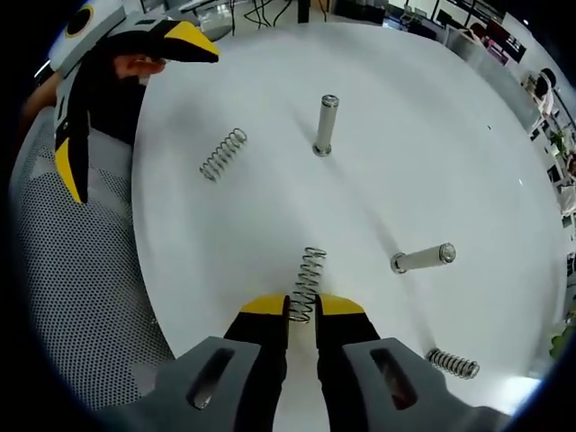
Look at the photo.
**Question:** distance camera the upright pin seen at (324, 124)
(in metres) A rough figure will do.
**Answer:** 0.13 m

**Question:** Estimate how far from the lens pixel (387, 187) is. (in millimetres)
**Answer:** 150 mm

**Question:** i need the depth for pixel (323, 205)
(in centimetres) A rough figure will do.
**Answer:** 14 cm

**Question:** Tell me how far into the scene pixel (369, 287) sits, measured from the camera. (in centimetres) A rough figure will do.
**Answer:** 12 cm

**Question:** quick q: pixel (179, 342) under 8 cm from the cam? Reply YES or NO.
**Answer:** NO

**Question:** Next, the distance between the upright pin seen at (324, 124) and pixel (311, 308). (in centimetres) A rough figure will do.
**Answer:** 13 cm

